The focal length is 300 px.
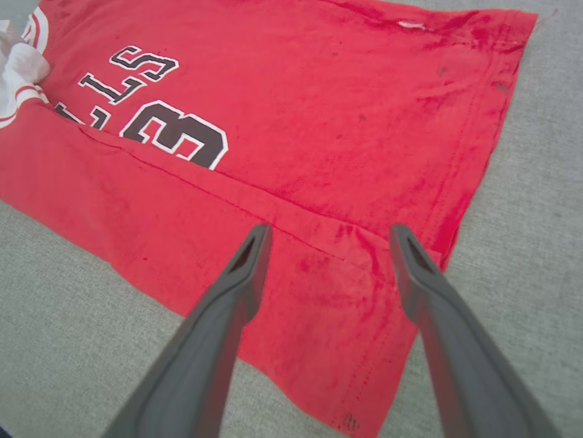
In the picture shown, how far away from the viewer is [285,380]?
138 millimetres

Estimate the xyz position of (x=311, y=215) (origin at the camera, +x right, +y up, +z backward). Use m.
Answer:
(0.011, 0.002, -0.159)

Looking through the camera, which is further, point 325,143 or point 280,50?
point 280,50

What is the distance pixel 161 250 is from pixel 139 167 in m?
0.06

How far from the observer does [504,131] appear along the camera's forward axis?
15.8 centimetres

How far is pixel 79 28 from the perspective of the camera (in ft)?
0.97

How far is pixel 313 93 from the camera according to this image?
7.64 inches

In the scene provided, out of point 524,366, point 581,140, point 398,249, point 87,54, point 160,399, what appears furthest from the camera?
point 87,54

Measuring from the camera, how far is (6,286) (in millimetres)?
205

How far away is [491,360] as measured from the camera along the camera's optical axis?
57 mm

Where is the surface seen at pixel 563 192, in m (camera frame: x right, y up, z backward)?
(0.143, 0.014, -0.138)

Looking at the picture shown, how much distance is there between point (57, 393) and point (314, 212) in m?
0.18

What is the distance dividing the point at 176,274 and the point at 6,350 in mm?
124

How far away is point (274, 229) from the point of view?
0.16 metres

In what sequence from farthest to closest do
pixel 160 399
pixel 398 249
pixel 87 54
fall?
1. pixel 87 54
2. pixel 398 249
3. pixel 160 399

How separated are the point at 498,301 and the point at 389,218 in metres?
0.06

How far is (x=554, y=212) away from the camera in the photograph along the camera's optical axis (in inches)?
5.33

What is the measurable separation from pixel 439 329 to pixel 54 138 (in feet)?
0.86

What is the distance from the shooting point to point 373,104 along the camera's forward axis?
0.593ft

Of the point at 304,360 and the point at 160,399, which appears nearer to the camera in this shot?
the point at 160,399

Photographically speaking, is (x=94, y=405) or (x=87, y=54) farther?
(x=87, y=54)

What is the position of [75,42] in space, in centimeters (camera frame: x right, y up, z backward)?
(-19.9, 16.3, -28.5)

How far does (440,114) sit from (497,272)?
9.6 cm
